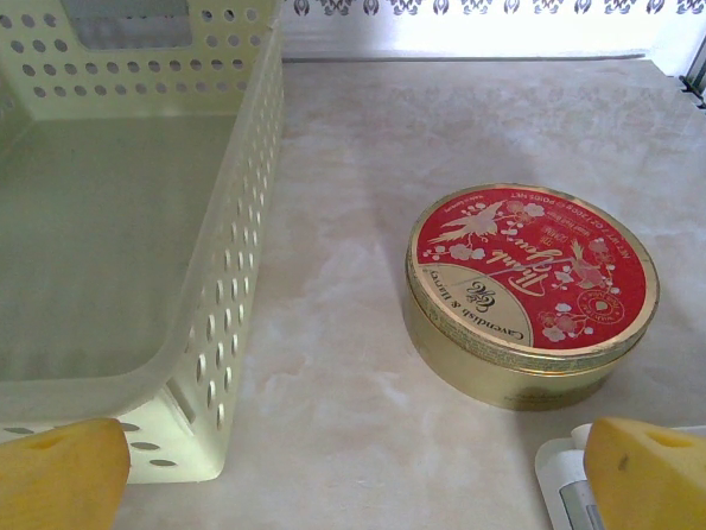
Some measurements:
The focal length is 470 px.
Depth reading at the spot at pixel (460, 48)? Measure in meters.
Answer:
~0.421 meters
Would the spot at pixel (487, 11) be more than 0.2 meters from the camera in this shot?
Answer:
yes
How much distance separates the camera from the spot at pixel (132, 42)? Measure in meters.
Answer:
~0.314 meters
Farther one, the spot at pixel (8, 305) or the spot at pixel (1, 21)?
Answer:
the spot at pixel (1, 21)
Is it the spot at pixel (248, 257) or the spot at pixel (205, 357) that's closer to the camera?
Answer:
the spot at pixel (205, 357)
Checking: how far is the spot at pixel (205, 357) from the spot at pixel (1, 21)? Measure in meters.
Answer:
~0.311 meters
